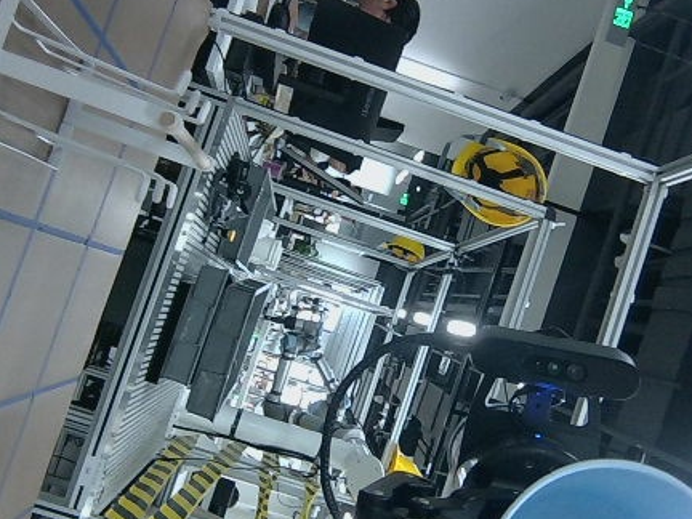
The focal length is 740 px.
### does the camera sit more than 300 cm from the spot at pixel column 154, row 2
nope

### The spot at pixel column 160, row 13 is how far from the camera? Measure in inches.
44.3 in

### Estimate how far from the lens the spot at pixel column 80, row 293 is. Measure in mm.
1199 mm

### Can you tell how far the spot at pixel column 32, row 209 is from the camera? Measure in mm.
886 mm

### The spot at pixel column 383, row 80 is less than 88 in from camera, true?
yep

